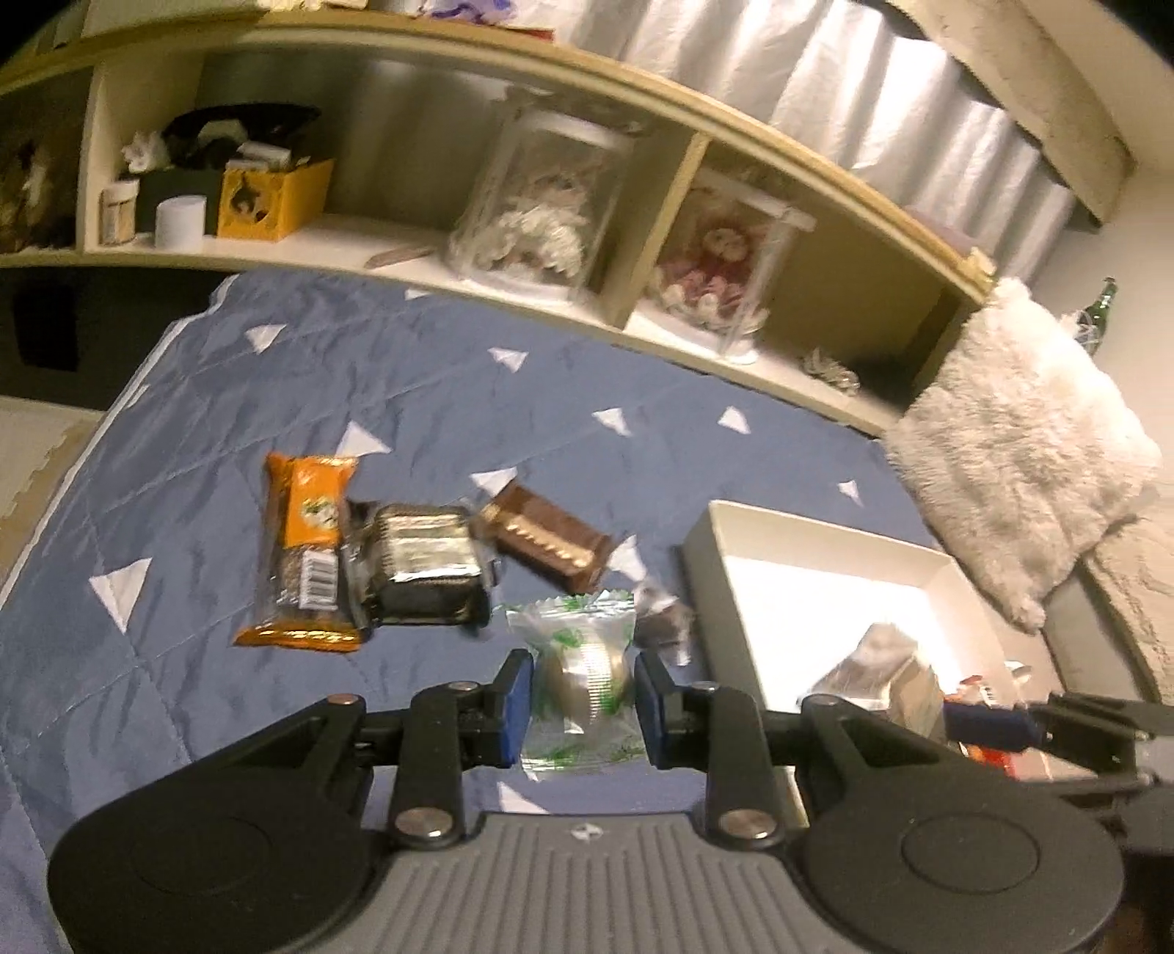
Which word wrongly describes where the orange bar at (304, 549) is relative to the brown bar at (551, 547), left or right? right
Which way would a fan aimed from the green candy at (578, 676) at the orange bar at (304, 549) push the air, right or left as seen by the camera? left
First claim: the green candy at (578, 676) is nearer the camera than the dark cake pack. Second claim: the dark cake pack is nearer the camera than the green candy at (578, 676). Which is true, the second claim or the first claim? the first claim
